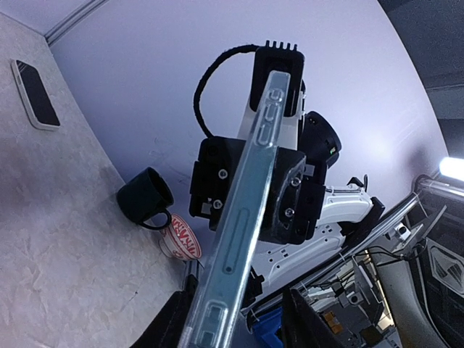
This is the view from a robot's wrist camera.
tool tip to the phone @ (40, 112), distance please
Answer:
The phone @ (40, 112) is 16.6 in away.
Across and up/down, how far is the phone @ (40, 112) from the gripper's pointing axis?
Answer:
It's 12.4 in left and 1.3 in up.
